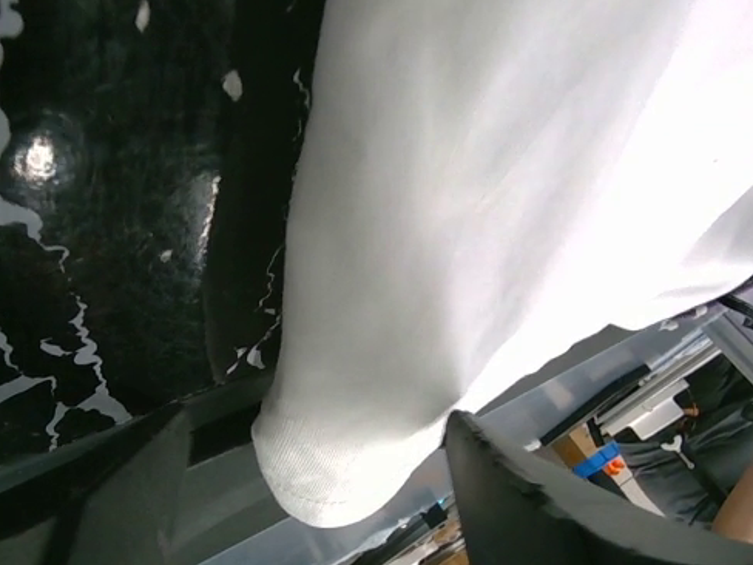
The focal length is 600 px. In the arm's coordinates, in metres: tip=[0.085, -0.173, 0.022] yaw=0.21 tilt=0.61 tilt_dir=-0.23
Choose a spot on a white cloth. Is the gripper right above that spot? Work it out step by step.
White cloth: pixel (542, 136)
Where the gripper would land: (318, 414)
Offset right in the image: about 0.034 m
Offset up in the image: about 0.080 m
Image right, in the arm's axes = (cos(yaw), sin(yaw)) = (cos(0.21), sin(0.21)) = (0.978, 0.208)
Image up, in the arm's axes = (-sin(yaw), cos(yaw)) = (-0.208, 0.978)
Move = offset right * image right + offset up * image up = 0.034 * (0.978, 0.208) + 0.080 * (-0.208, 0.978) = (0.017, 0.085) m
New position = tip + move = (0.085, -0.173) + (0.017, 0.085) = (0.102, -0.088) m
Length of the move = sqrt(0.017^2 + 0.085^2) = 0.087 m
Lined up (within 0.02 m)? 0.087 >= 0.02, so no
